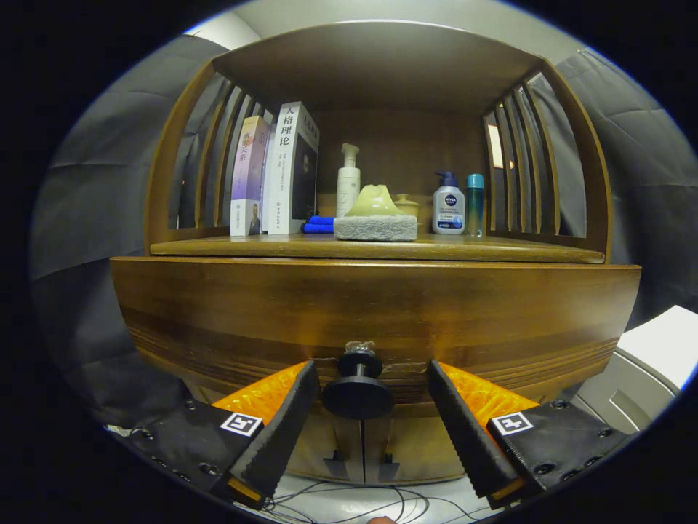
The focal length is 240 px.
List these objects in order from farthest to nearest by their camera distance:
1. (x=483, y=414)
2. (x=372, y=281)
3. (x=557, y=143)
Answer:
(x=557, y=143)
(x=372, y=281)
(x=483, y=414)

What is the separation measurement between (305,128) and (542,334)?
0.472 m

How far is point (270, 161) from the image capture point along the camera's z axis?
338 mm

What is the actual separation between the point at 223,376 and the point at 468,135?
0.673 m

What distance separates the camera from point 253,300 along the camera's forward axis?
15.5 centimetres

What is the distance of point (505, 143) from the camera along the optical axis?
0.346 meters

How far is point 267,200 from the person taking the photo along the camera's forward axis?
13.55 inches

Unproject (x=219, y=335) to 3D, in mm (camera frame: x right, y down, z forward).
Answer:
(-105, 64, 162)

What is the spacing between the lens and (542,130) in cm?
21.5

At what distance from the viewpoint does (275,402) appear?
91 mm

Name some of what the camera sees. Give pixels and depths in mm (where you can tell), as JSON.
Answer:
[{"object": "knob", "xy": [358, 393], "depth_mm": 114}, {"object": "worktop", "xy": [376, 249], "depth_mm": 160}, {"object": "counter", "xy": [488, 249]}, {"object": "drawer", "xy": [372, 306]}]

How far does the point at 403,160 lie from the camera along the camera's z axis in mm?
485

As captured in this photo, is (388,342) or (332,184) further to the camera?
(332,184)

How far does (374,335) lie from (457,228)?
0.341 m

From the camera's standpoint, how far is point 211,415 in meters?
0.062

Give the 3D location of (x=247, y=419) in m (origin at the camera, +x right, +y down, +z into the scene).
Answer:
(-0.042, 0.068, 0.066)

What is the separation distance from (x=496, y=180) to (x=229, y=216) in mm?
544

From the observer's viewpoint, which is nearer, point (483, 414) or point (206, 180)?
point (483, 414)
